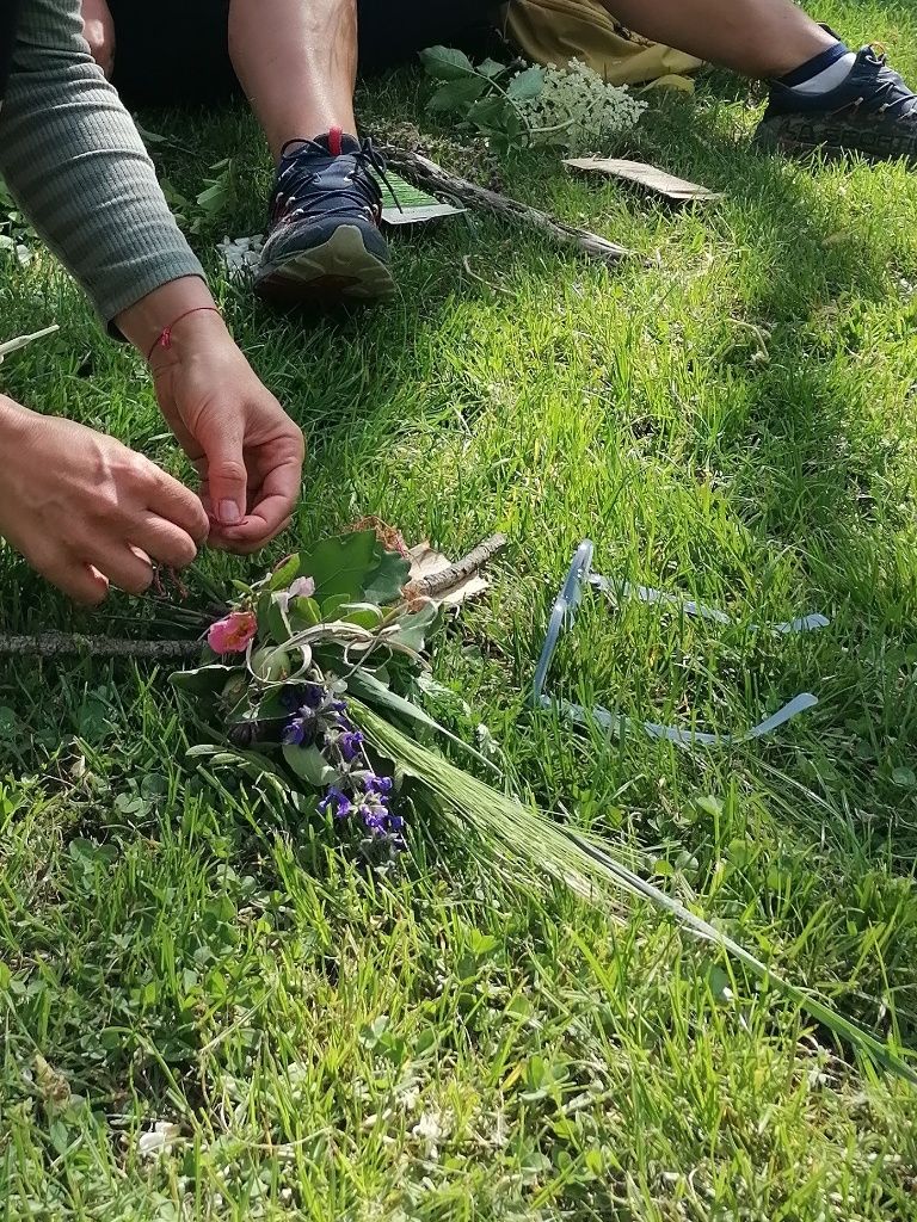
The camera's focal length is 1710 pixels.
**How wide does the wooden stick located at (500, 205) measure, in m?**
0.02 metres

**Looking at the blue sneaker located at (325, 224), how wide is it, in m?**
0.08 metres

